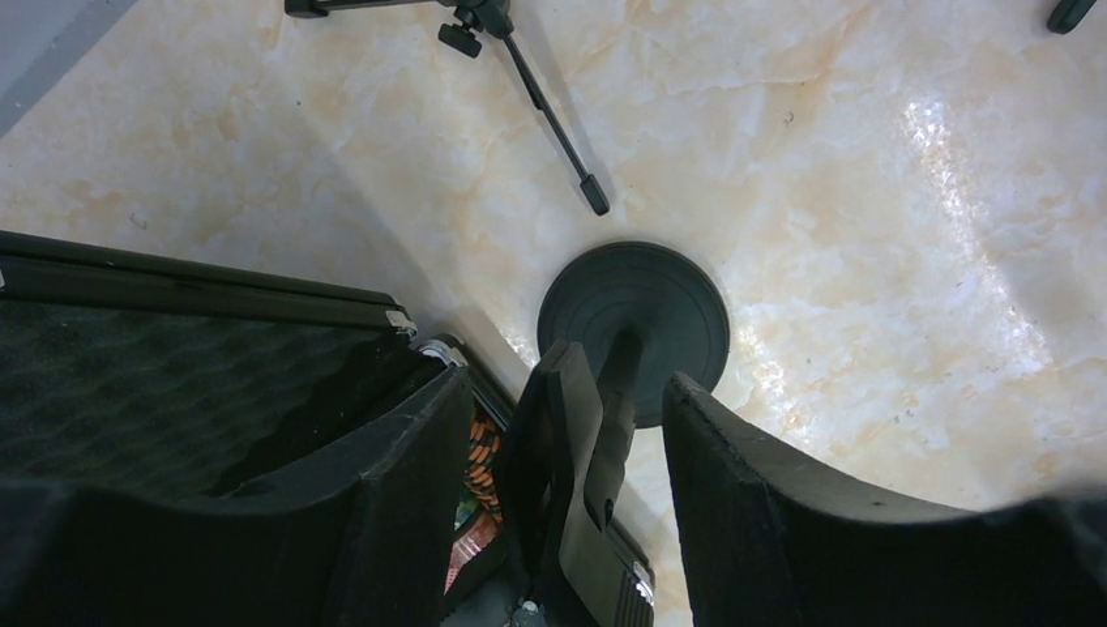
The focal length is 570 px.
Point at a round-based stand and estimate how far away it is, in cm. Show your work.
Pixel: (632, 294)
Edges: (568, 268), (714, 384)
Apparent span = sqrt((714 - 568)**2 + (384 - 268)**2) = 186 px
Physical span ~ 10.4 cm
Depth = focal length * physical span / apparent span = 570 * 10.4 / 186 = 31.9 cm
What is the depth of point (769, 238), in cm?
30.2
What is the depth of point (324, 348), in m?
0.31
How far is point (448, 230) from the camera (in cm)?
34.0
